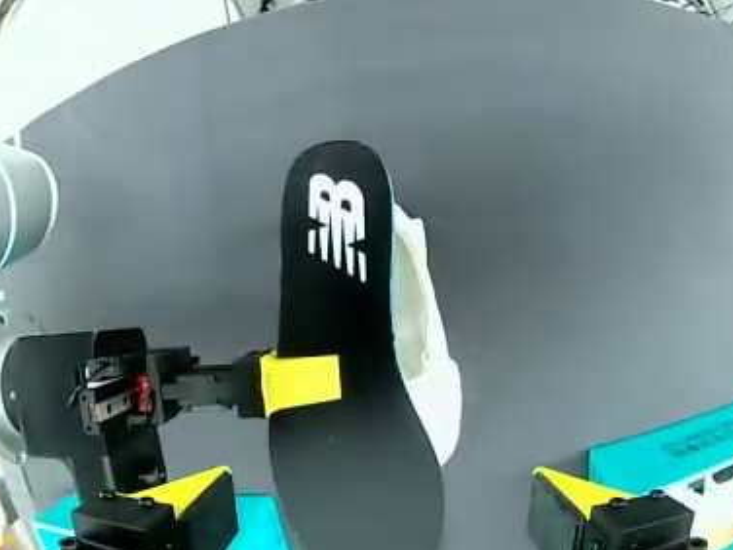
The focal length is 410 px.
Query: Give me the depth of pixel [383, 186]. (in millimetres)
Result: Roughly 211 millimetres.
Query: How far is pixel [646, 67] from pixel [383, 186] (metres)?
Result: Approximately 0.530 metres.
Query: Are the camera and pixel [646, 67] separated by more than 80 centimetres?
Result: no
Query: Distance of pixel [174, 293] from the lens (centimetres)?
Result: 49.4 centimetres or so.
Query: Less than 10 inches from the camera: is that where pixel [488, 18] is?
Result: no
